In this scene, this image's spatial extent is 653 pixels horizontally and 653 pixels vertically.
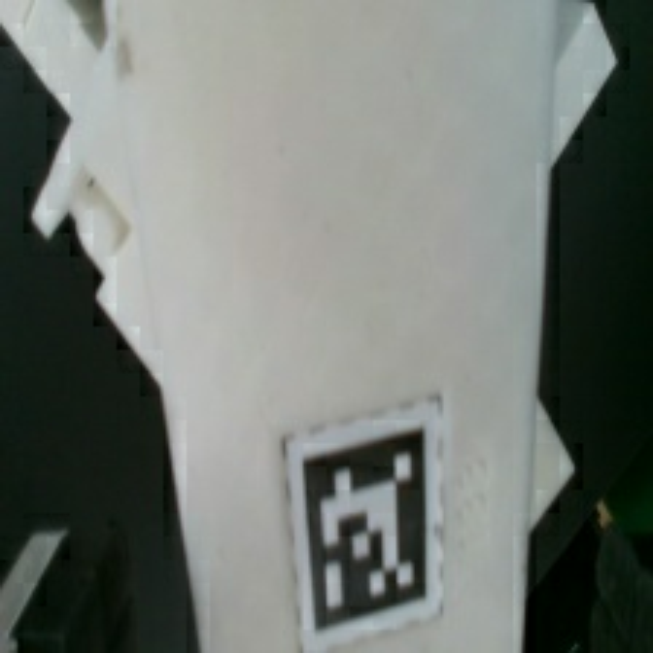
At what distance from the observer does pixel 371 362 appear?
2.73 inches

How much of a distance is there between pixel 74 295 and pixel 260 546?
0.201 meters

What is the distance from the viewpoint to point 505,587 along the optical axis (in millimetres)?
83

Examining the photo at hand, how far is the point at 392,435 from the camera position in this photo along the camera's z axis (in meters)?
0.073

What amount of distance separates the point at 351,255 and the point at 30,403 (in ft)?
0.804

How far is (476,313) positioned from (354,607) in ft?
0.116

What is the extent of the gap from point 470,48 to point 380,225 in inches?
0.69

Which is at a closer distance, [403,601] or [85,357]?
[403,601]

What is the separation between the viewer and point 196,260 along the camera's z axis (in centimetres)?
6.2

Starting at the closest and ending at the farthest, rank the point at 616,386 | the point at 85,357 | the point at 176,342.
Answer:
1. the point at 176,342
2. the point at 85,357
3. the point at 616,386

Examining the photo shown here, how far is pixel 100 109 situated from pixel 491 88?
7.2 centimetres

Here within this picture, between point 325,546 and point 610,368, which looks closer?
point 325,546

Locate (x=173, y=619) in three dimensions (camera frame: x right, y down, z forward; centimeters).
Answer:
(-9.9, 10.6, 29.1)

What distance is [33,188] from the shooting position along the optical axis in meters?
0.219

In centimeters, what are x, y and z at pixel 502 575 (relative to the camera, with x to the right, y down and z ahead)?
(3.0, 2.5, 8.2)

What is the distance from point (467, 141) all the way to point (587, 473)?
0.931 ft

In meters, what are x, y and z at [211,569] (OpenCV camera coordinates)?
(-0.019, 0.023, 0.074)

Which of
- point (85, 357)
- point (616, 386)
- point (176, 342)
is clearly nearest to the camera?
point (176, 342)

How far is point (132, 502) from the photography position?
26.7 centimetres

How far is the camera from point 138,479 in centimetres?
26.4

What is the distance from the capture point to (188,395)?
67mm

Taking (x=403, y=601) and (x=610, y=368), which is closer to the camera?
(x=403, y=601)

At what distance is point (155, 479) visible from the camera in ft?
0.869
